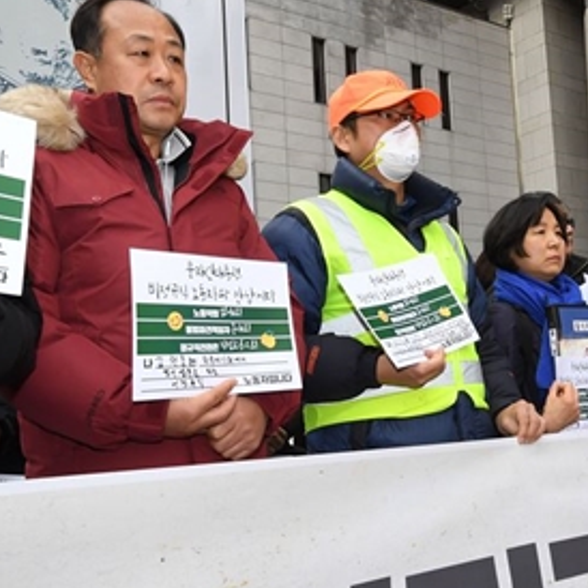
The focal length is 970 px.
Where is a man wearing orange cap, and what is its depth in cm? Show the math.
Location: (368, 243)
Edges: (355, 76), (402, 445)
Apparent span = √((402 - 355)² + (445 - 76)²) = 372 px
Real span ≈ 81.3 cm
Depth = focal length · real span / apparent span = 970 · 81.3 / 372 = 212.0 cm
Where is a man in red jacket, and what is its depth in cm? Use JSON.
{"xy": [95, 230], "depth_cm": 172.4}
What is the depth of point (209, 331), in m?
1.601
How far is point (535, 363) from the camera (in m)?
2.504
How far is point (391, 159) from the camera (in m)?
2.203
